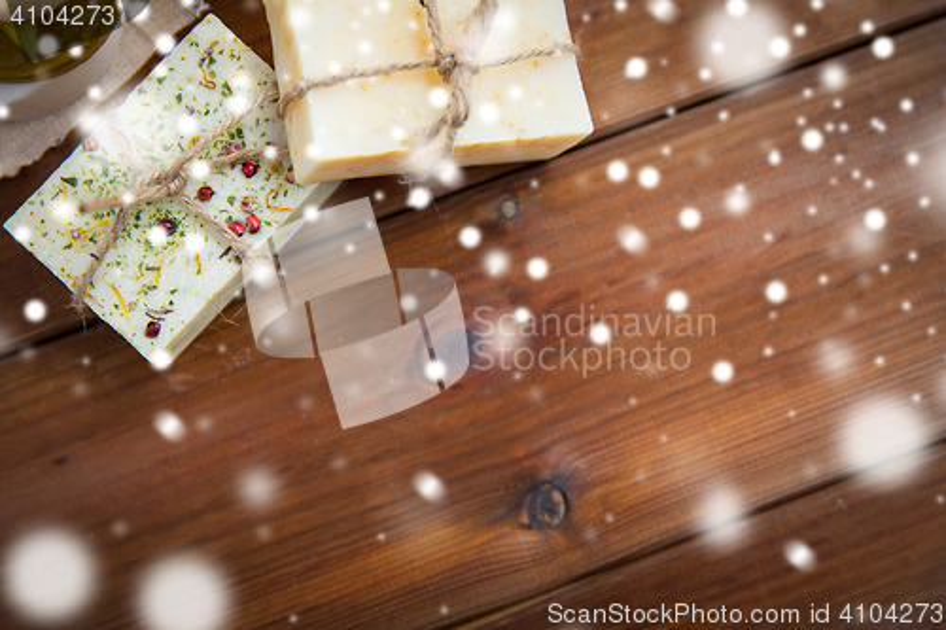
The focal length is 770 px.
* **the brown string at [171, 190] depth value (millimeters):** 220
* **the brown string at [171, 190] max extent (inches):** 3.1
